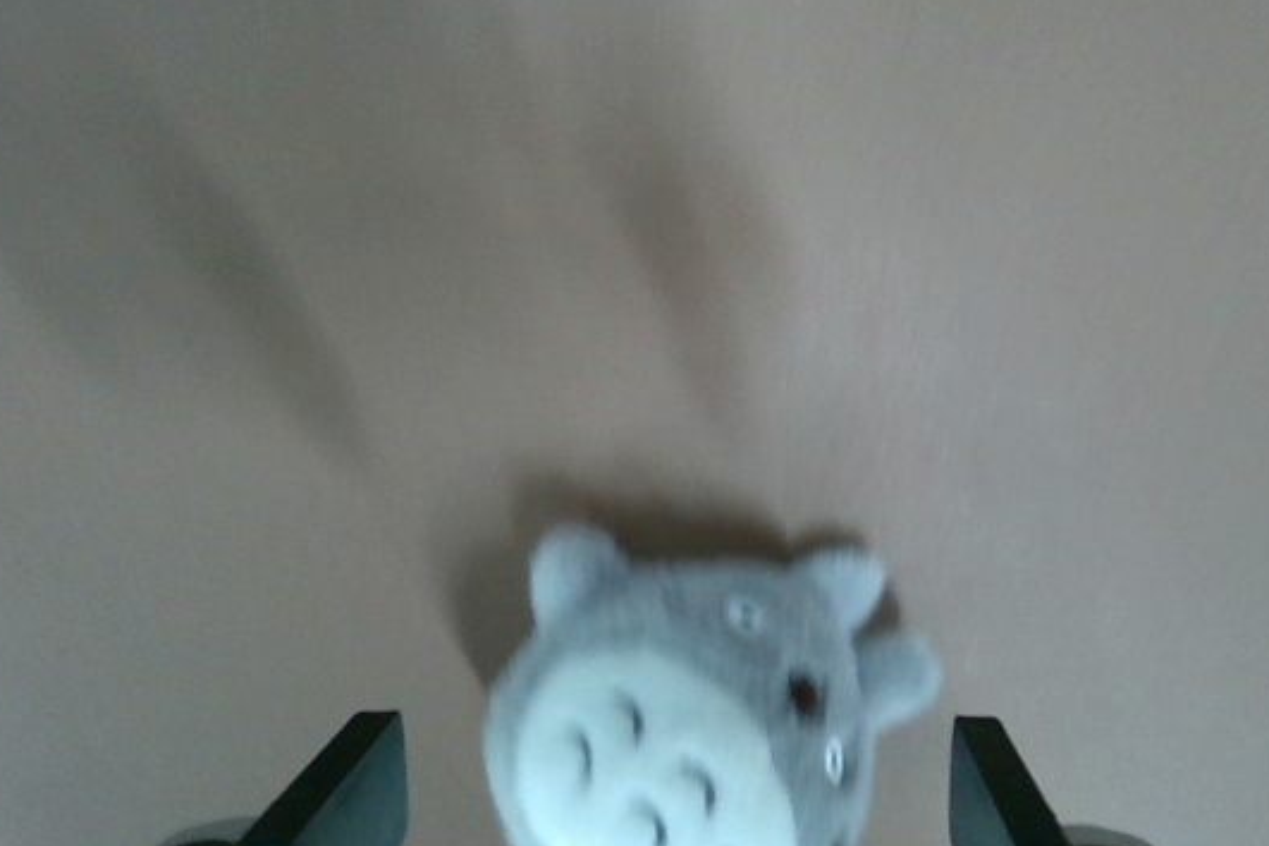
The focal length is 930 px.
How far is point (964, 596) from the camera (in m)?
0.248
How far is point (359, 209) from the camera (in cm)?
19.3
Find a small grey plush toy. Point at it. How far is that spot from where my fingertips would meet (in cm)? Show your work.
Where the fingertips would meet: pixel (678, 769), depth ≈ 16.4 cm
Small grey plush toy: pixel (689, 713), depth ≈ 19.3 cm
Forward = object depth - fingertip depth = 19.3 - 16.4 = 2.9 cm
Right of the fingertips ≈ 0.1 cm
Down from the fingertips ≈ -0.1 cm
Total distance = √(forward² + right² + down²) = √(2.9² + 0.1² + (-0.1)²) = 2.9 cm
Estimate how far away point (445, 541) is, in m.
0.224
